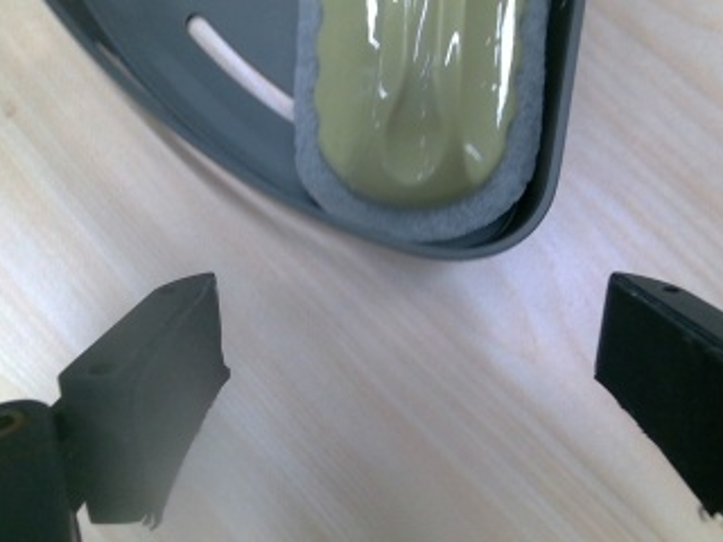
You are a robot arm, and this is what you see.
### Assess if the spot at pixel column 518, row 439 is at a larger distance from the camera than the spot at pixel column 371, row 35.
(A) No
(B) Yes
B

### is the spot at pixel column 464, row 269 closer than 100 millimeters to the camera
(A) No
(B) Yes
A

### camera distance: the spot at pixel column 186, row 41 less than the spot at pixel column 550, row 172?
(A) Yes
(B) No
B

### How long would a straight line from the spot at pixel column 550, row 172 to the spot at pixel column 518, row 439 be?
(A) 101 millimeters
(B) 46 millimeters
(C) 21 millimeters
(D) 218 millimeters
A

### From this vantage point, how far off is the spot at pixel column 93, row 77?
(A) 71 millimeters
(B) 310 millimeters
(C) 190 millimeters
(D) 116 millimeters
C

### Estimate the camera's range to the spot at pixel column 12, row 57.
(A) 333 millimeters
(B) 192 millimeters
B

